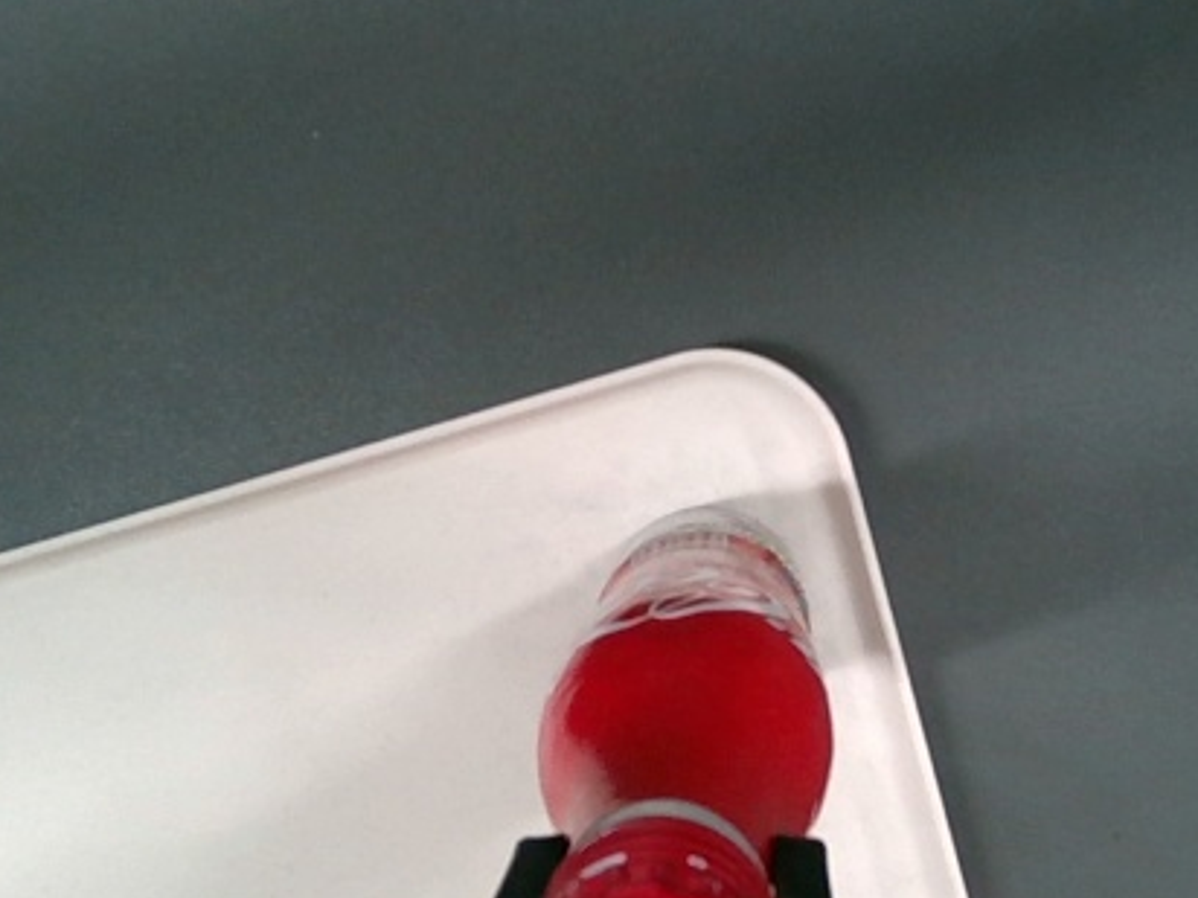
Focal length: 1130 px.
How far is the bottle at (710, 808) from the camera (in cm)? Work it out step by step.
Physical span ≈ 4.2 cm
Opposite edges: (545, 802), (815, 813)
Span in the image = √((815 - 545)² + (813 - 802)²) = 270 px
Depth = focal length × physical span / span in the image = 1130 × 4.2 / 270 = 17.6 cm
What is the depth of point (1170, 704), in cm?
31.0
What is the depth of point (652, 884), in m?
0.122
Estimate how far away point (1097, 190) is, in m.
0.280
